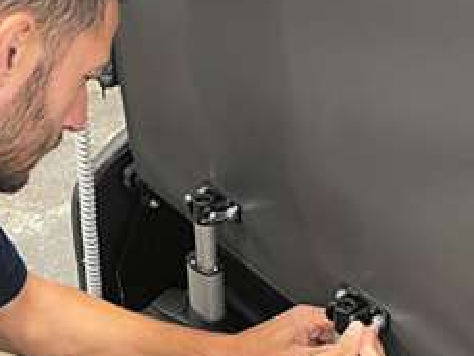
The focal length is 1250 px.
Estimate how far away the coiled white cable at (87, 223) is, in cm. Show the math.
Opposite edges: (81, 130), (94, 297)
Actual size: about 19.2 cm
Size in pixels = sqrt((94 - 81)^2 + (297 - 130)^2) = 168 px
Distance = focal length * actual size / size in pixels = 1250 * 19.2 / 168 = 142.9 cm
